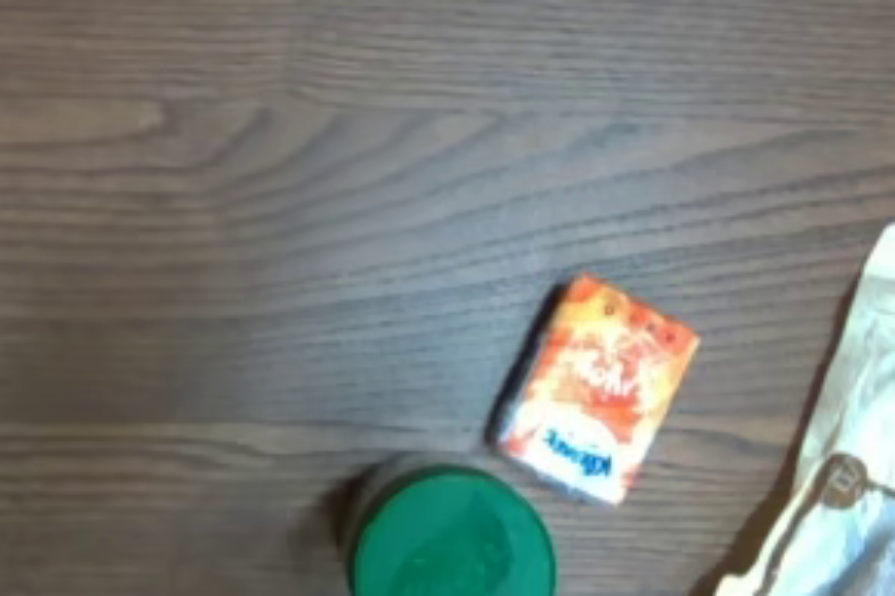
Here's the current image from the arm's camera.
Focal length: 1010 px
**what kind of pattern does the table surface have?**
it has a wavy wood grain pattern.

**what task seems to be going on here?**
it's not clear, but it may be picking up or sorting the few items lying on the table.

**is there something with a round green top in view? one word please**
yes

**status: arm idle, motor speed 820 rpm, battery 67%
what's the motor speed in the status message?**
the motor speed is 820 rpm.

**What's the minimum gripper opening that fits around the box at pixel (x=597, y=387)?**
0.058 m.

**Between the jar at pixel (x=452, y=566) and the box at pixel (x=597, y=387), what's closest to the camera?**
The jar.

